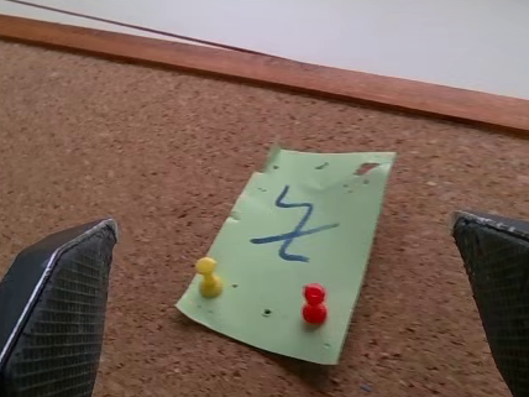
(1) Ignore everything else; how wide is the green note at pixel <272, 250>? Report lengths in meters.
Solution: 0.048 m
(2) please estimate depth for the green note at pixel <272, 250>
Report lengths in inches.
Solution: 6.2 in
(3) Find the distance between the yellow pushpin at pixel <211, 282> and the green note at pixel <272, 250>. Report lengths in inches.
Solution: 0.9 in
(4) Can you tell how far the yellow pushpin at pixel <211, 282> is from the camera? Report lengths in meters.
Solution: 0.149 m
